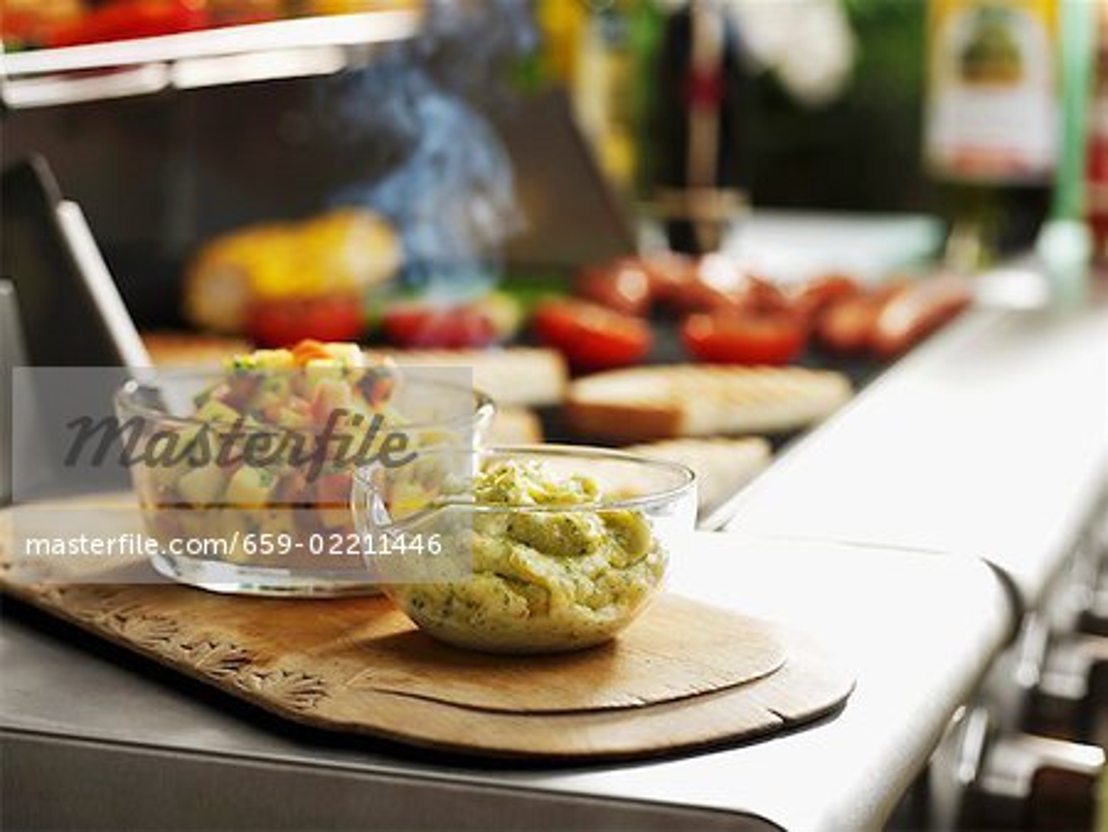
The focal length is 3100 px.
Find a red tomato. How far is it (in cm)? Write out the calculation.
Location: (592, 333)
Opposite edges: (535, 318), (648, 348)
Apparent size = √((648 − 535)² + (348 − 318)²) = 117 px
Physical size ≈ 5.9 cm
Depth = focal length × physical size ÷ apparent size = 3100 × 5.9 ÷ 117 = 156.3 cm
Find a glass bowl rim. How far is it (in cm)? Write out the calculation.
Location: (183, 422)
Opposite edges: (114, 397), (493, 412)
Apparent size = √((493 − 114)² + (412 − 397)²) = 379 px
Physical size ≈ 12.9 cm
Depth = focal length × physical size ÷ apparent size = 3100 × 12.9 ÷ 379 = 105.5 cm
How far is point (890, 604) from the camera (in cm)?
103.7
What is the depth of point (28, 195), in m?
1.207
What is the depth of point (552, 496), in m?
0.961
